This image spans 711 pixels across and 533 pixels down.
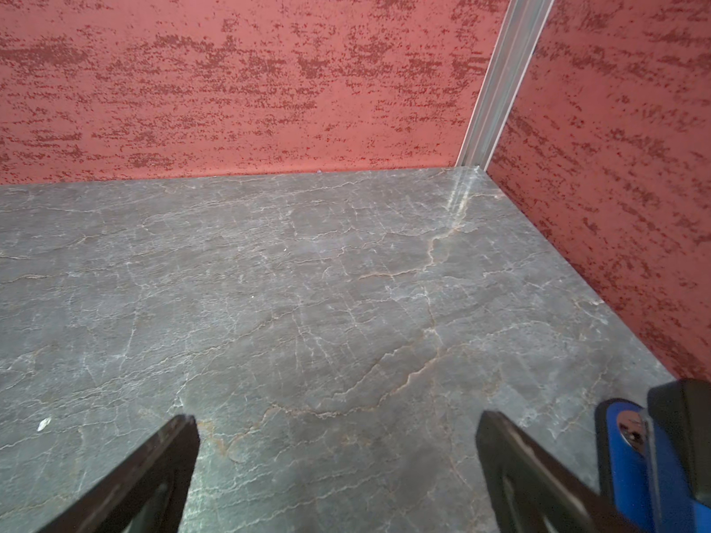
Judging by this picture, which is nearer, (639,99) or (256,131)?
(639,99)

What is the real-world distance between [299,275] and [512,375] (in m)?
0.191

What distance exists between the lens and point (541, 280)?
1.019ft

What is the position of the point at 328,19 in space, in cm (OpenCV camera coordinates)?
(-3.1, -26.0, 33.3)

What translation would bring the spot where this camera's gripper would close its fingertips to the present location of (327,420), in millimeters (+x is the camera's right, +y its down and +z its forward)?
(-13, 46, 104)

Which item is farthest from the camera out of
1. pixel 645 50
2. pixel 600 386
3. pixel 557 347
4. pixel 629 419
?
pixel 645 50

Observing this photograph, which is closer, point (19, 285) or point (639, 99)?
point (19, 285)

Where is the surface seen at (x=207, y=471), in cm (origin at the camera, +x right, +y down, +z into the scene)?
(-8.8, 11.3, 17.2)

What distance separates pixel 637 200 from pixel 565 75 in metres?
0.154

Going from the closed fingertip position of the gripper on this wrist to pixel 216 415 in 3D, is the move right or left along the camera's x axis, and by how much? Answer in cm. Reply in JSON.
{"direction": "left", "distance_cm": 8.6}

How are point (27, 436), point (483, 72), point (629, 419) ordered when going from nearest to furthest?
point (27, 436), point (629, 419), point (483, 72)

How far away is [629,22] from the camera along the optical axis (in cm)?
28.8

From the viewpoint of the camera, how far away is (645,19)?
27.8 centimetres

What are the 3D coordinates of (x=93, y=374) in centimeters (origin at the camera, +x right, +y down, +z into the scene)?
(-18.7, 7.2, 20.1)

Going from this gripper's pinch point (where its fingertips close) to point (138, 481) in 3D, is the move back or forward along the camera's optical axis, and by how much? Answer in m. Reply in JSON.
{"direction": "back", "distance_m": 0.030}

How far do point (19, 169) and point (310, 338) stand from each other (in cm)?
42.5

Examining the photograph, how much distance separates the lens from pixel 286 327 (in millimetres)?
244

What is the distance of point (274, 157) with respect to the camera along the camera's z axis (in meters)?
0.413

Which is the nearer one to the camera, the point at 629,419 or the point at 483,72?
the point at 629,419

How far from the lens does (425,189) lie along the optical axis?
16.08 inches

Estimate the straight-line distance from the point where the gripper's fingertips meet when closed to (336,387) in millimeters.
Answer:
124

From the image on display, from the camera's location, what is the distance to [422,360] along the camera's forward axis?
0.237 m

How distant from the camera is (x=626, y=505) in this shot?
0.582 feet

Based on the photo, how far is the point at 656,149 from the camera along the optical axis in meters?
0.274

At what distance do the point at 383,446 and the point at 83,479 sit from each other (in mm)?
177

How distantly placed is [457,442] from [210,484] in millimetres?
152

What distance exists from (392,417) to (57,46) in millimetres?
457
